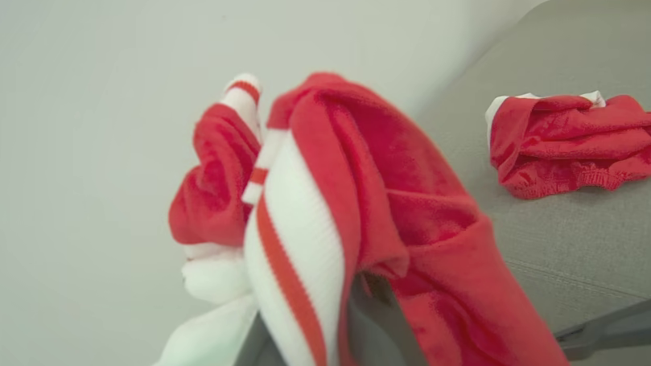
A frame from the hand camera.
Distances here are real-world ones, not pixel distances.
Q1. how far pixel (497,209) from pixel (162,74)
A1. About 43 cm apart.

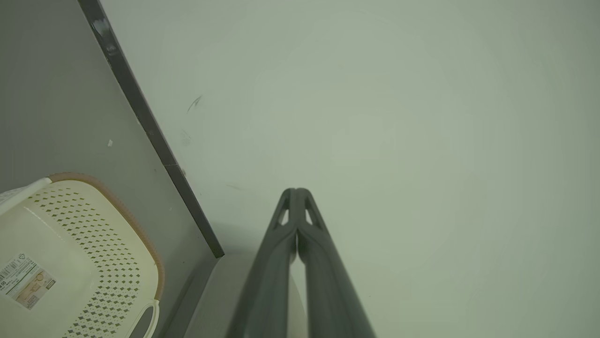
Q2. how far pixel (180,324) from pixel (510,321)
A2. About 135 cm apart.

